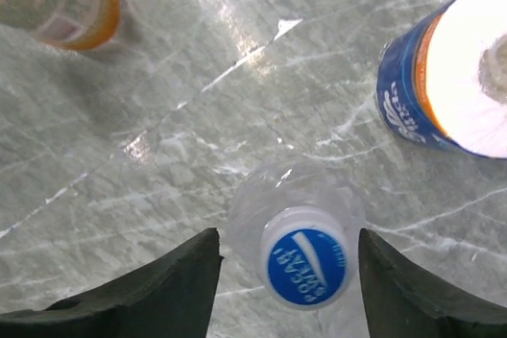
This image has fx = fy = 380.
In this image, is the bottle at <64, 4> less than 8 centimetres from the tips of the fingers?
No.
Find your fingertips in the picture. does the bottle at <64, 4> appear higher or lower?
Higher.
